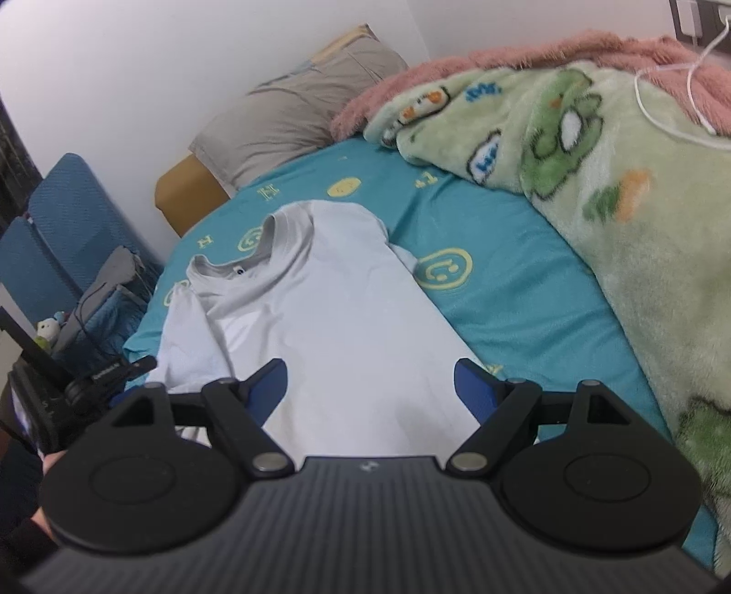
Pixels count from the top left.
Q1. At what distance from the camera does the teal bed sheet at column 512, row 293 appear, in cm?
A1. 30.9 cm

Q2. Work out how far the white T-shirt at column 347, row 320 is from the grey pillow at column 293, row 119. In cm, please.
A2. 74.2 cm

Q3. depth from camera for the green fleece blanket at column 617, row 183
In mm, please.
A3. 207 mm

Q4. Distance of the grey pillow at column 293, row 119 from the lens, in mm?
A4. 858 mm

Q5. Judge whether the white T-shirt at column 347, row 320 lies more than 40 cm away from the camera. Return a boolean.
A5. False

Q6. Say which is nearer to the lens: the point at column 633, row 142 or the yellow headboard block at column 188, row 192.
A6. The point at column 633, row 142

